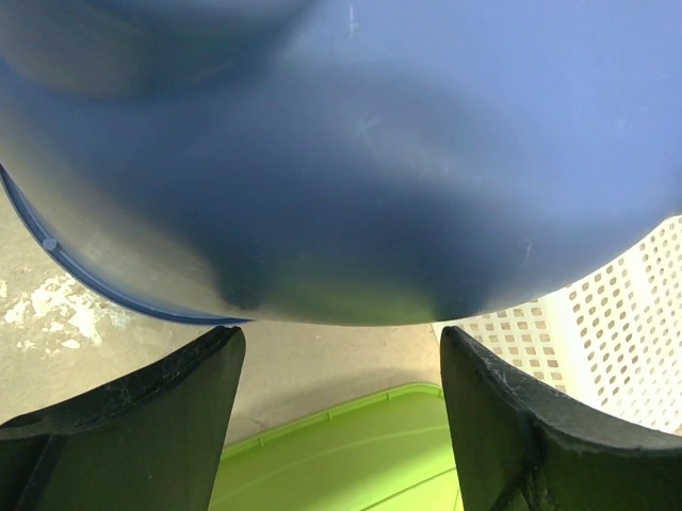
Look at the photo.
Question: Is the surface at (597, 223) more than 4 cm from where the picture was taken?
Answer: yes

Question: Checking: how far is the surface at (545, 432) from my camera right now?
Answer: approx. 6.6 cm

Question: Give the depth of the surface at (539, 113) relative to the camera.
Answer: approx. 6.7 cm

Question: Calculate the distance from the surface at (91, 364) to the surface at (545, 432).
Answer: approx. 27.6 cm

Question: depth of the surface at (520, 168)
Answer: approx. 6.7 cm

